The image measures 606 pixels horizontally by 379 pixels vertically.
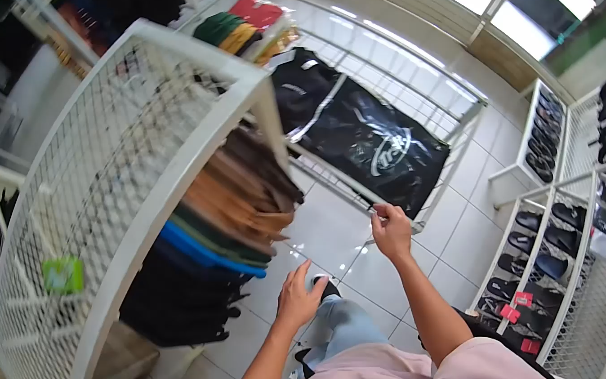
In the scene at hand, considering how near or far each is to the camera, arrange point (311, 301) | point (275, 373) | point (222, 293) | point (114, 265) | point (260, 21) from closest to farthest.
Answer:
1. point (114, 265)
2. point (275, 373)
3. point (311, 301)
4. point (222, 293)
5. point (260, 21)

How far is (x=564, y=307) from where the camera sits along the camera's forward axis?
1.686ft

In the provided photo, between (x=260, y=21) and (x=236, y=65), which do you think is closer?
(x=236, y=65)

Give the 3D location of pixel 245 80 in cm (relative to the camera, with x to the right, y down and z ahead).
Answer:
(-8.8, -16.5, 39.0)

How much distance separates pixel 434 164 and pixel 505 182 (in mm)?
1109

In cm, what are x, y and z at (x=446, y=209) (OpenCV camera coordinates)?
(80.7, 10.1, 141.5)

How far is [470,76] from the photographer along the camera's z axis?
1.72 m

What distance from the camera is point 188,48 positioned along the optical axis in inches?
16.73

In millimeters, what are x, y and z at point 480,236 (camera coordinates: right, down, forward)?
(1021, 249, 1341)

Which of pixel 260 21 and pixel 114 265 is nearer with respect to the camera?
pixel 114 265

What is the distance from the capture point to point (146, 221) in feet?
1.11

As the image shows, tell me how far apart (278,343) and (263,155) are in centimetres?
41.2

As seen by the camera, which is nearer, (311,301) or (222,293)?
(311,301)

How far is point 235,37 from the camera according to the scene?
920 millimetres

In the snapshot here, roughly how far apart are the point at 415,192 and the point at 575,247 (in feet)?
2.64

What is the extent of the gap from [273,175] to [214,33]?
692 mm

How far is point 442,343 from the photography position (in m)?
0.36

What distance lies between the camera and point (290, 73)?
946mm

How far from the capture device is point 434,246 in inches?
54.21

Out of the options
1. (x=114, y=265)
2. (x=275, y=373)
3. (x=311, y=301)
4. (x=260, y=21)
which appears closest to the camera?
(x=114, y=265)

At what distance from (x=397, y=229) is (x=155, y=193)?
45.7 cm

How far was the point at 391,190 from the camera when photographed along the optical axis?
76.7 cm

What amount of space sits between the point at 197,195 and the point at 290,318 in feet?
1.04
